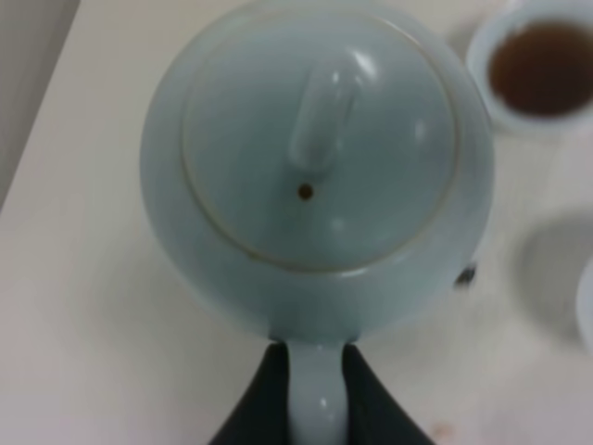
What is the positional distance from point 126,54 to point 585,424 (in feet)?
0.98

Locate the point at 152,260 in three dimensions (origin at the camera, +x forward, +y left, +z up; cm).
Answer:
(30.1, 7.7, -2.1)

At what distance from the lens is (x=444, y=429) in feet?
0.77

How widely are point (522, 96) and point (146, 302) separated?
0.20 metres

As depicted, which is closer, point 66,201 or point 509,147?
point 509,147

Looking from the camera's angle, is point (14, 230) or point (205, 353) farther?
point (14, 230)

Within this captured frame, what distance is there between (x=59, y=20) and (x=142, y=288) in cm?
18.3

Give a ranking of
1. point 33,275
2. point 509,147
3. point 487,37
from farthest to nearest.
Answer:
point 33,275, point 509,147, point 487,37

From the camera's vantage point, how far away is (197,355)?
28.2cm

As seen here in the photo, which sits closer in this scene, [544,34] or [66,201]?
[544,34]

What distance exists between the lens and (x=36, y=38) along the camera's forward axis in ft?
1.16

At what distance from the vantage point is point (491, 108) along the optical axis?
21.4cm

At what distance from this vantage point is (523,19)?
219 mm

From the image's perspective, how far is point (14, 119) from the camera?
356mm

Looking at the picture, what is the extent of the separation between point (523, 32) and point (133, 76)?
21.2 centimetres

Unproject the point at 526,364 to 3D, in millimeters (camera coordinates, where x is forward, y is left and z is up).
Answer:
(229, -93, -58)

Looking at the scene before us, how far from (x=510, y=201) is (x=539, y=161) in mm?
21

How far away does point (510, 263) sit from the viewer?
23.8 cm

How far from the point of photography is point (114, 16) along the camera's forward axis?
342 mm

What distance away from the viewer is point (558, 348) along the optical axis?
0.744 feet

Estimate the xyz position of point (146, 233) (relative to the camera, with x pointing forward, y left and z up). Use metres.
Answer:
(0.306, 0.081, -0.007)

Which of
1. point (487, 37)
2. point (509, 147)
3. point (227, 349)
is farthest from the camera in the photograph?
point (227, 349)

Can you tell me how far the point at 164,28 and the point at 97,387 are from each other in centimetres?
20.3
